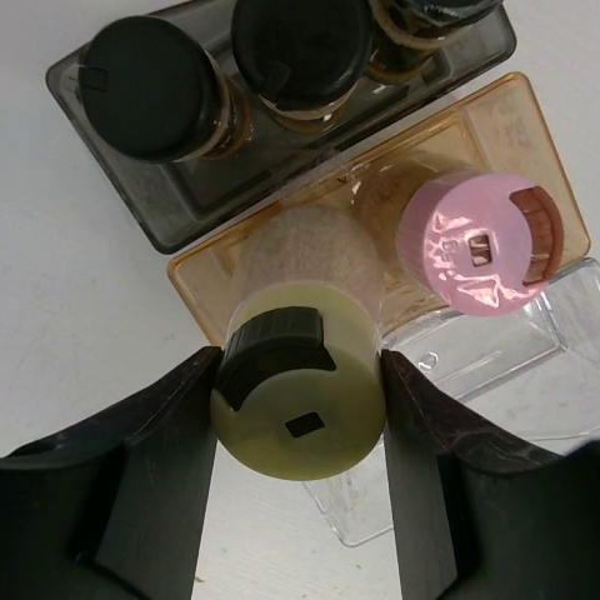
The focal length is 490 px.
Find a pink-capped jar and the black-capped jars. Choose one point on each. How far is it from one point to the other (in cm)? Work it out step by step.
Pink-capped jar: at (479, 244), depth ≈ 15.4 cm
Black-capped jars: at (148, 88), depth ≈ 14.2 cm
Offset across the image ≈ 11.0 cm
Depth offset = 15.4 − 14.2 = 1.2 cm
Straight-line distance = √(offset across the image² + depth offset²) = √(11.0² + 1.2²) = 11.1 cm
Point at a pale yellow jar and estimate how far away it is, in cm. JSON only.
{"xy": [304, 431], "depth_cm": 12.5}
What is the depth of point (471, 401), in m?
0.292
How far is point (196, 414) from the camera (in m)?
0.099
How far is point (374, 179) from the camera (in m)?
0.213
